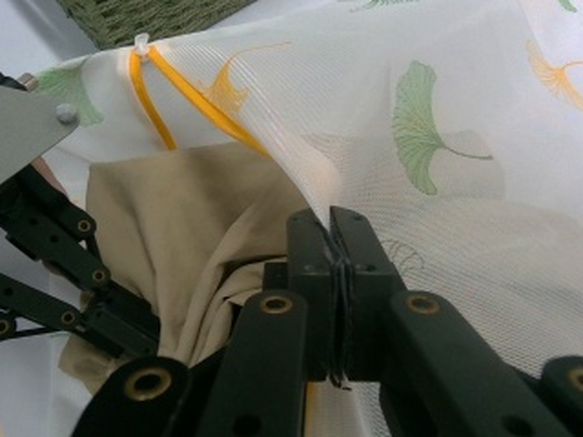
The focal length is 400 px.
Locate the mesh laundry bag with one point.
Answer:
[470, 164]

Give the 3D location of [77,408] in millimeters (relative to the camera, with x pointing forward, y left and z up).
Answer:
(194, 106, -94)

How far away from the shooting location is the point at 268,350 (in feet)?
0.198

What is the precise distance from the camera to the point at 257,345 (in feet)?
0.201

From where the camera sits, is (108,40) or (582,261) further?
(108,40)

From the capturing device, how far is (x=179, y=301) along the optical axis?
17.5cm

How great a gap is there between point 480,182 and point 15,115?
9.59 inches

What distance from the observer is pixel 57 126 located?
0.371 ft

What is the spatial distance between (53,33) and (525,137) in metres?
0.371

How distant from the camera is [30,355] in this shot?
0.212m

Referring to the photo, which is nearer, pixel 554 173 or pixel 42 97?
pixel 42 97

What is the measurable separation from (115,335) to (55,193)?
0.065 m

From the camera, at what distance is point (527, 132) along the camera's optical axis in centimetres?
26.2

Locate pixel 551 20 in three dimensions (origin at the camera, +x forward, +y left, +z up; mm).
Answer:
(317, -210, 160)

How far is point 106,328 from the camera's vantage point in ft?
0.558

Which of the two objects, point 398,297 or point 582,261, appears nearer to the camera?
point 398,297

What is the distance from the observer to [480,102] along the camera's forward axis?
26.9 centimetres

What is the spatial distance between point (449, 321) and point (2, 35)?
15.87 inches
